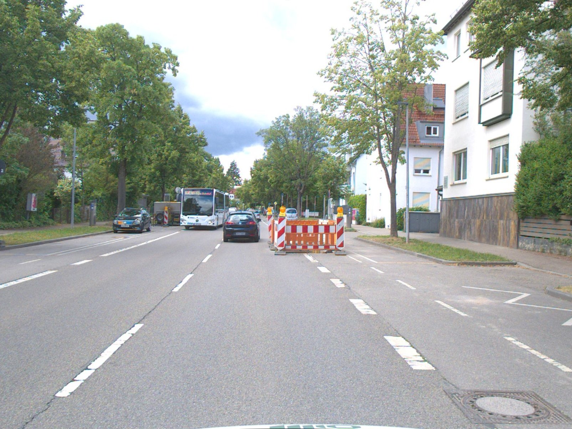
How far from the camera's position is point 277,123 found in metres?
78.9

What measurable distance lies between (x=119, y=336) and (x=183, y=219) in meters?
44.7

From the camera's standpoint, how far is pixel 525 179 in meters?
20.9

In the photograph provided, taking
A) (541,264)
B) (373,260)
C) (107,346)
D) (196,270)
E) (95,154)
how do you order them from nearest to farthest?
1. (107,346)
2. (196,270)
3. (541,264)
4. (373,260)
5. (95,154)

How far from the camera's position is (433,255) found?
1930cm

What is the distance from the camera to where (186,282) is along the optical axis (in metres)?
12.4

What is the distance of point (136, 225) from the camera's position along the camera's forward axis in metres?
35.4

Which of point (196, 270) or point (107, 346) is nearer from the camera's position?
point (107, 346)

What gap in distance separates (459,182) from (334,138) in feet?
22.7

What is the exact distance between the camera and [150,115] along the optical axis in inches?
1862

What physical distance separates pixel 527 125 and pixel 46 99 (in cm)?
1919

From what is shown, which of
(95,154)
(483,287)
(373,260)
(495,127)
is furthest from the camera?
(95,154)

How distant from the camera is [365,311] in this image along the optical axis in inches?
352

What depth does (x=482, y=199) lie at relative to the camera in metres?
25.7

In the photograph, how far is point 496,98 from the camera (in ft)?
78.7

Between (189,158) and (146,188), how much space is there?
214 inches

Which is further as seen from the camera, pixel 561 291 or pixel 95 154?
pixel 95 154

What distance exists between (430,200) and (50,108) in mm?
32357

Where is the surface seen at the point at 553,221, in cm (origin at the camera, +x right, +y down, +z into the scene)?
(906, 21, 1957)

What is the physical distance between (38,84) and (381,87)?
17237 mm

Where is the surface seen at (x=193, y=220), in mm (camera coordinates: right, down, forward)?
(-6806, 423, 42373)

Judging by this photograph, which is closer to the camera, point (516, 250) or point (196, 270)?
point (196, 270)

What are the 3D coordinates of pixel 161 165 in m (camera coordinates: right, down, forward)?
(-12.71, -4.79, 58.86)
